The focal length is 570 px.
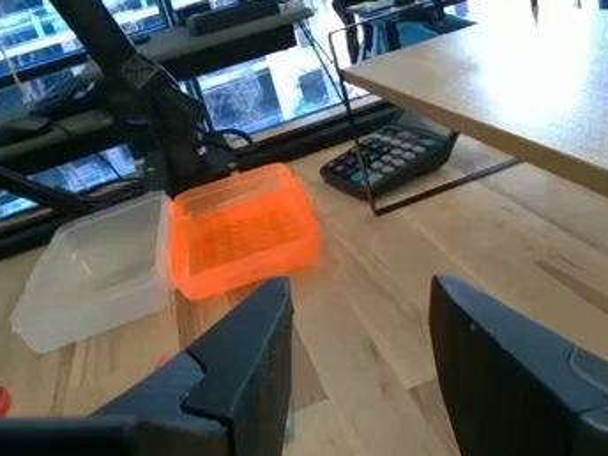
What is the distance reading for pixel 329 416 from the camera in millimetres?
342

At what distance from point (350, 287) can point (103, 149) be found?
2.459 feet

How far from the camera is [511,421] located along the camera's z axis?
0.073 m

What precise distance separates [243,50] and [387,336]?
2.676 feet

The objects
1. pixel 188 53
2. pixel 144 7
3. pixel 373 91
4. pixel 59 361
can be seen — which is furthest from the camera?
pixel 144 7

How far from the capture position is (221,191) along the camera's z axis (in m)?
0.665

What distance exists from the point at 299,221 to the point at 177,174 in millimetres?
237

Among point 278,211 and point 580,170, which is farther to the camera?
point 278,211

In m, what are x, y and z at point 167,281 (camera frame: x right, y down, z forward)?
(-0.116, 0.045, 0.490)

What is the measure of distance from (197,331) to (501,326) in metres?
0.397

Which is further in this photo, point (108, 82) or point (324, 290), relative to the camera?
point (108, 82)

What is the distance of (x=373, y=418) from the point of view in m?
0.333

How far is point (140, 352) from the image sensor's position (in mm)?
449

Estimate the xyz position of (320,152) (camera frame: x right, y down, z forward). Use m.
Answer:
(0.023, -0.100, 0.754)

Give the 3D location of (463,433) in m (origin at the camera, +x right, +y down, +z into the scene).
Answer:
(0.025, 0.032, 0.089)

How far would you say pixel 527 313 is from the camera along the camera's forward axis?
37.4 centimetres

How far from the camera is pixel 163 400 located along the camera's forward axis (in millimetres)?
63

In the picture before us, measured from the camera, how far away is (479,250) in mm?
454

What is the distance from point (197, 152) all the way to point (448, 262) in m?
0.401

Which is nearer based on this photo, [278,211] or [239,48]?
[278,211]

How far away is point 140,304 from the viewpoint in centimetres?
48.2

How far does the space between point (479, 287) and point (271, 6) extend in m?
0.898

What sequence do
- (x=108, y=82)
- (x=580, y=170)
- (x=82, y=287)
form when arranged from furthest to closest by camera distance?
(x=108, y=82) → (x=82, y=287) → (x=580, y=170)
